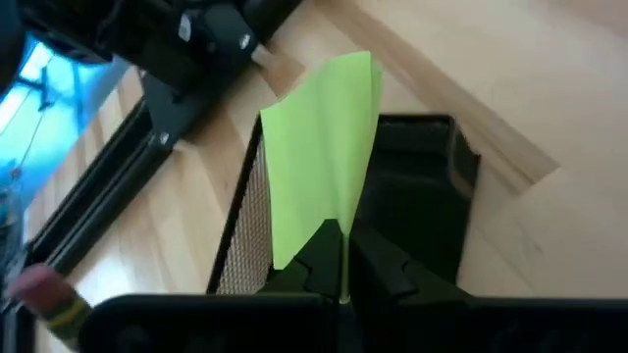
Q1. Is the gap between the camera and pixel (106, 139) smaller than 70cm? True or false?
A1. True.

Q2. Let me know how far beyond pixel (557, 180) pixel (440, 15) sits along the viewing direction. Tell me briefly.
A2. 5.0cm.

Q3. At what distance from the camera does pixel (238, 75) appear? Tell me briefly.
A3. I'd estimate 27.3cm.

